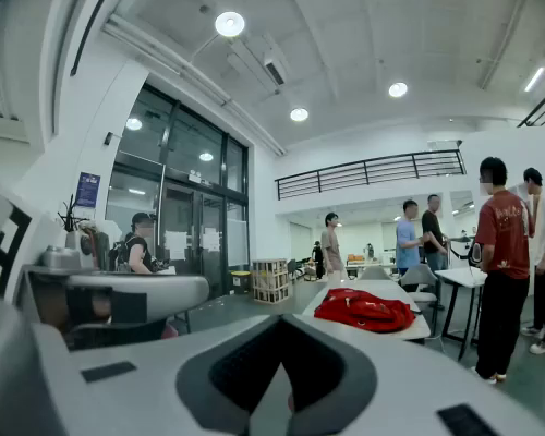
For the log: distance between pixel column 267, row 241 and the red bag at column 366, row 311? Round it.

about 14 feet

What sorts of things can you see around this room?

There are several people, tables, chairs, glass doors, round ceiling lights and an upper railing.

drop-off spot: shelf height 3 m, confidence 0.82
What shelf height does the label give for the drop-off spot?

3 m

Now determine: pixel column 267, row 241 or the red bag at column 366, row 311, which is farther from the camera?

pixel column 267, row 241

what is distance of pixel column 396, row 155 to the camera
Round it.

about 13 feet

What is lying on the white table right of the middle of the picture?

A red bag

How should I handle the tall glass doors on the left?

Open and close them gently by the handle.

